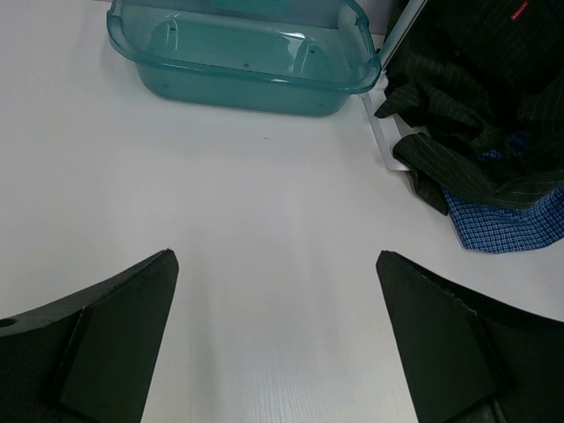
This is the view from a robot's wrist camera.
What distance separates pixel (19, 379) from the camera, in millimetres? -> 60 millimeters
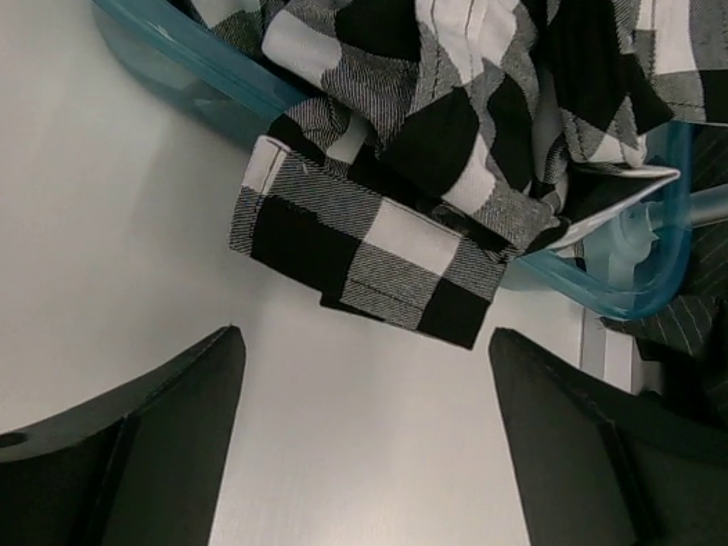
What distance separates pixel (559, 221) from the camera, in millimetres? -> 221 millimeters
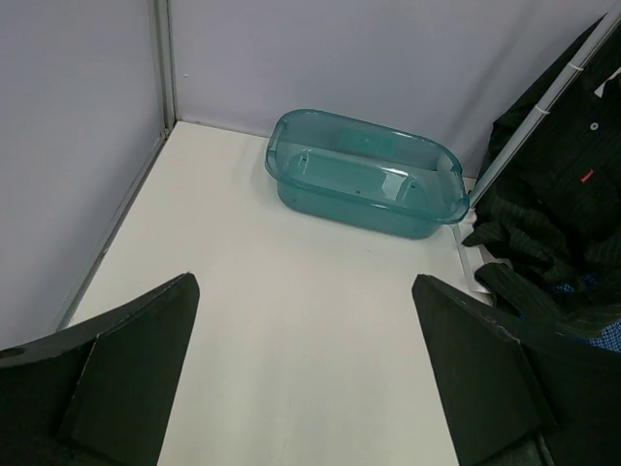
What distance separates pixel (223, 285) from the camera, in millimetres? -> 550 millimeters
